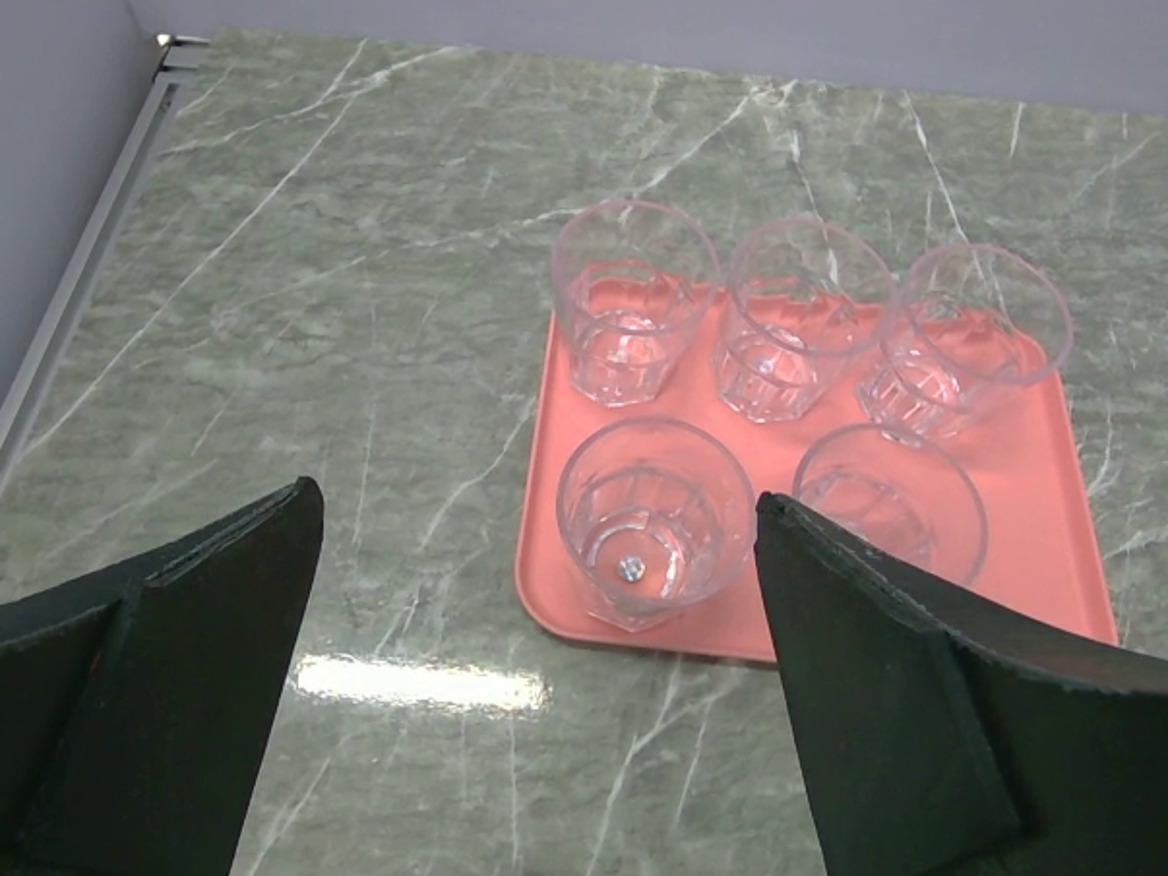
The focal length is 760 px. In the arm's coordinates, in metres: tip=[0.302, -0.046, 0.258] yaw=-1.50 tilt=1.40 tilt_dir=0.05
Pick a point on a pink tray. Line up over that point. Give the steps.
Pink tray: at (1045, 566)
Spot straight below the gripper: (519, 706)
Gap right in the picture ≈ 0.280 m
Gap up in the picture ≈ 0.073 m
Picture right, in the arm's axes = (cos(yaw), sin(yaw)) = (cos(-1.50), sin(-1.50)) = (0.071, -0.997)
Picture up, in the arm's axes = (-sin(yaw), cos(yaw)) = (0.997, 0.071)
Move = gap right · picture right + gap up · picture up = 0.280 · (0.071, -0.997) + 0.073 · (0.997, 0.071) = (0.093, -0.274) m
Target = tip + move = (0.302, -0.046) + (0.093, -0.274) = (0.395, -0.320) m
Distance to move = √(0.093² + (-0.274)²) = 0.289 m
Lined up before the move (within 0.02 m)? 0.289 ≥ 0.02, so no
